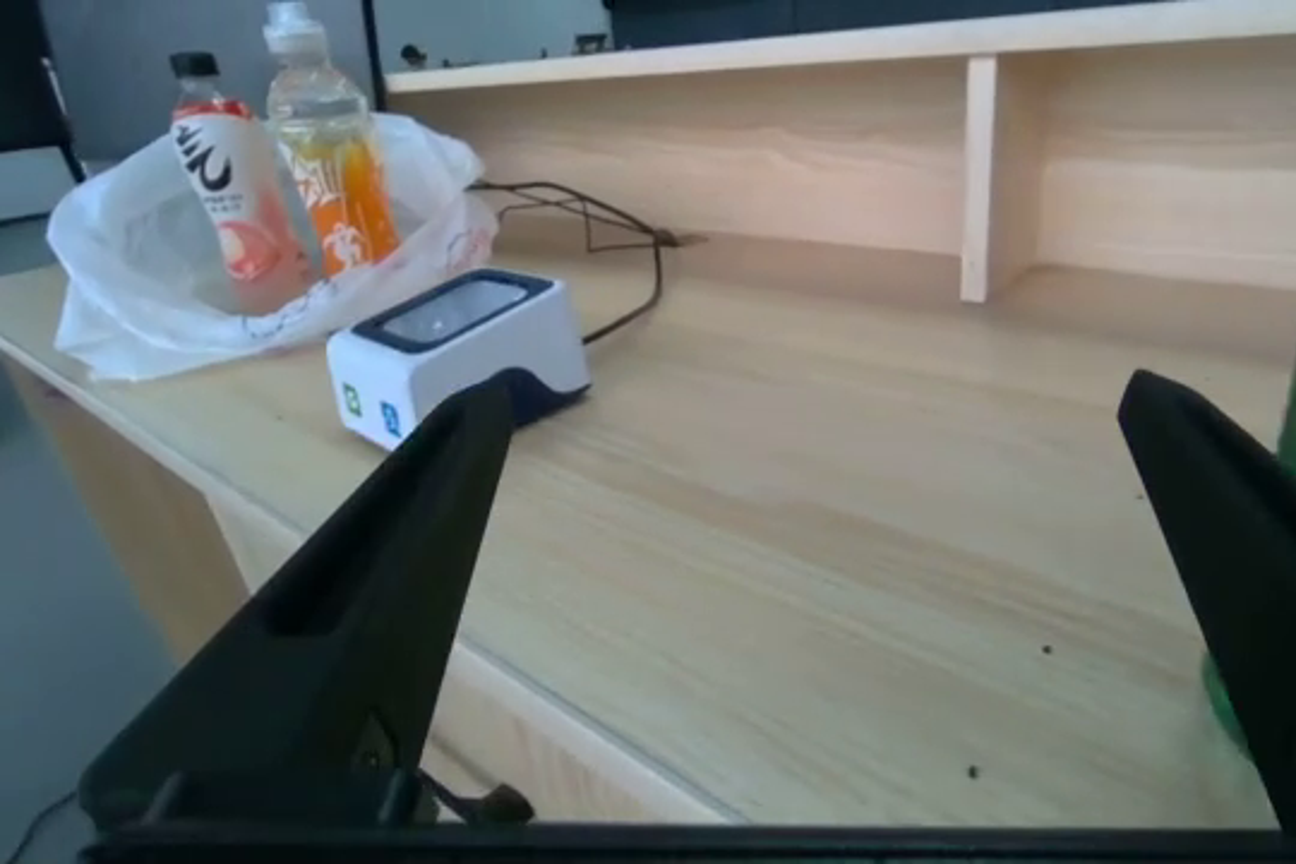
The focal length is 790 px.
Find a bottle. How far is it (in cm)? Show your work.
Location: (318, 104)
Opposite edges: (283, 147), (371, 116)
Span in pixels = sqrt((371 - 283)**2 + (147 - 116)**2) = 93 px
Real span ~ 6.9 cm
Depth = focal length * real span / span in pixels = 790 * 6.9 / 93 = 58.6 cm
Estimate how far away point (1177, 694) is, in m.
0.218
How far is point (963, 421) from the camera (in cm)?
36.9
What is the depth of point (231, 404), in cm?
50.9
